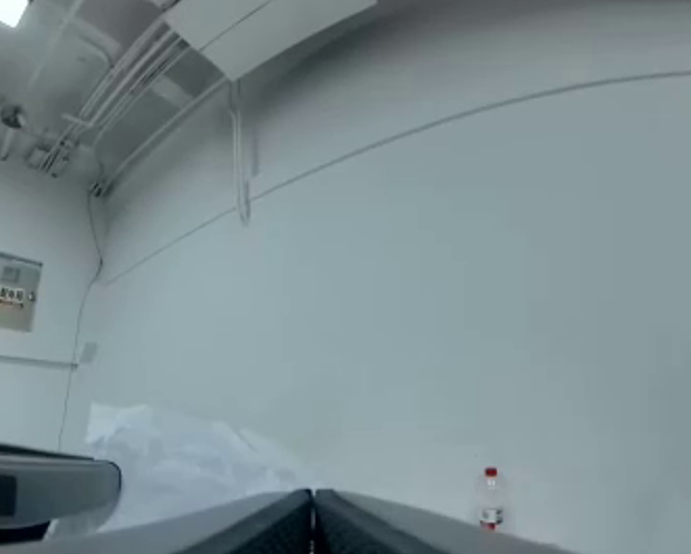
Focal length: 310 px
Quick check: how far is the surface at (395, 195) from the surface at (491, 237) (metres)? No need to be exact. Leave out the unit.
0.37
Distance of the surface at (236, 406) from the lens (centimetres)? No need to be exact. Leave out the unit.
116
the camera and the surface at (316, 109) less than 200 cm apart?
yes
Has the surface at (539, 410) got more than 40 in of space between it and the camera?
no
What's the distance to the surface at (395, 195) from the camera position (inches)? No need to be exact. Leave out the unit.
45
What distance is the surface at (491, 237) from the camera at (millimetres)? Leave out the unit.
946
